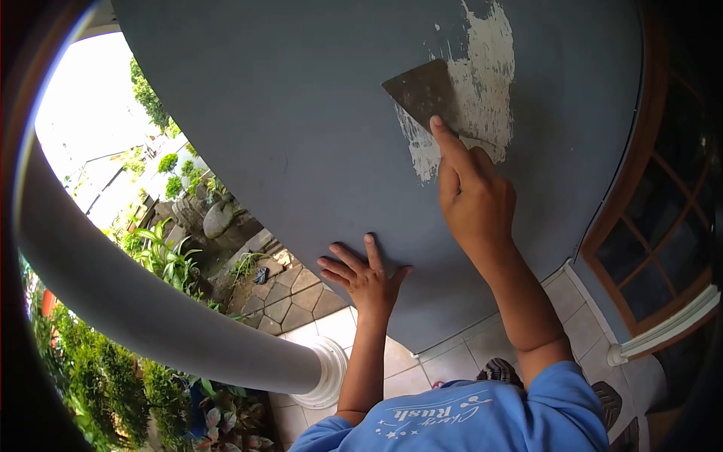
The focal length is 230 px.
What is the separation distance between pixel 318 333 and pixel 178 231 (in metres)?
2.630

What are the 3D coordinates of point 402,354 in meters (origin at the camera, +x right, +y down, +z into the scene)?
(0.186, 0.757, 1.277)

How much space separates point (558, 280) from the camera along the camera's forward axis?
117.9cm

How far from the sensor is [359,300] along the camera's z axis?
0.383 m

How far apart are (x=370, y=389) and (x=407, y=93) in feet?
1.475

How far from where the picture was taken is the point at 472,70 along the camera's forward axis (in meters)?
0.201

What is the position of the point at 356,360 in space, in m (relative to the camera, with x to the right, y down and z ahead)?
(-0.028, 0.229, 0.364)

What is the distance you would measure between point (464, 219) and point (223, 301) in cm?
235.9

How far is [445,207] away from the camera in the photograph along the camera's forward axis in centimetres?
23.0

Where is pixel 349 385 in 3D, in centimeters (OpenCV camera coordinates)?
(-4.2, 28.0, 35.1)

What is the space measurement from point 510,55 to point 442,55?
108 mm

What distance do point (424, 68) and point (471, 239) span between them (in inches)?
7.13

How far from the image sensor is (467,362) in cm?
114.3

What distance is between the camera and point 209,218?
2.667 m

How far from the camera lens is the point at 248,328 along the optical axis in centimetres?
89.2

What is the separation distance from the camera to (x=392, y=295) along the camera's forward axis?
1.288ft

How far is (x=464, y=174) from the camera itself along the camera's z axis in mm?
193
